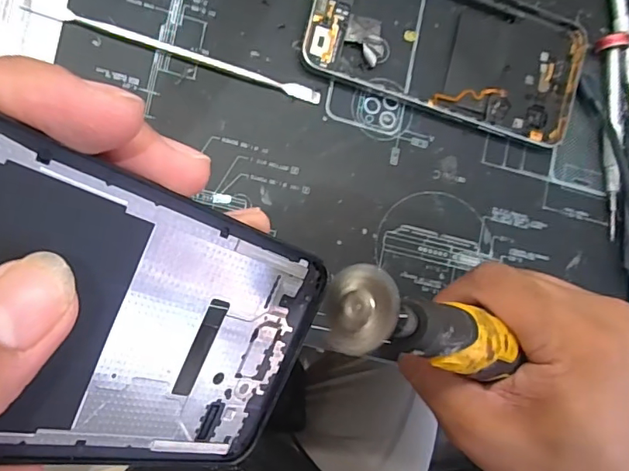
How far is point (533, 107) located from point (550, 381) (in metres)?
0.185

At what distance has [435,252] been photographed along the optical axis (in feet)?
1.004

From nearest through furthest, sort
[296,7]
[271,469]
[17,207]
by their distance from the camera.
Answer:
[17,207]
[296,7]
[271,469]

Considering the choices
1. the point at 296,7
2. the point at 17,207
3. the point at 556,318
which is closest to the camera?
the point at 17,207

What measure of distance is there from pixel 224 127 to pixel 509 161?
0.172 meters

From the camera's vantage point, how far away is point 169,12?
0.903 ft

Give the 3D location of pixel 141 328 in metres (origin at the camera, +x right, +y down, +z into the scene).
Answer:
(-0.045, 0.024, 0.125)

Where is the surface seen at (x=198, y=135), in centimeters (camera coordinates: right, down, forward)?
(-6.3, -5.4, 27.2)

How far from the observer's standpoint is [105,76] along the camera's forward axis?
0.858 feet

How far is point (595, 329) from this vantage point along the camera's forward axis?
0.207 meters

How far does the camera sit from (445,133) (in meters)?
0.315

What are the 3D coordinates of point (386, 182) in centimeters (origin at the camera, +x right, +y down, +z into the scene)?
(3.9, -2.9, 30.2)

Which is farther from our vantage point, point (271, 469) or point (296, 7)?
point (271, 469)

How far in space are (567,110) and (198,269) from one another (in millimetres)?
280

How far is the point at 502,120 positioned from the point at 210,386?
25.2 cm

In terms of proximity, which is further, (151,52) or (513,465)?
(151,52)

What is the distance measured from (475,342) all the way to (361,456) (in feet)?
1.073

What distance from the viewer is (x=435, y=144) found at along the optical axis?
313 mm

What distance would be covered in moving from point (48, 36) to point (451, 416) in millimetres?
266

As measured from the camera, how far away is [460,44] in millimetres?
323

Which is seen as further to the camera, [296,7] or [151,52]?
[296,7]

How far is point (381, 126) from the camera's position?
1.000 ft

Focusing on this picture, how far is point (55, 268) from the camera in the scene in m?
0.097
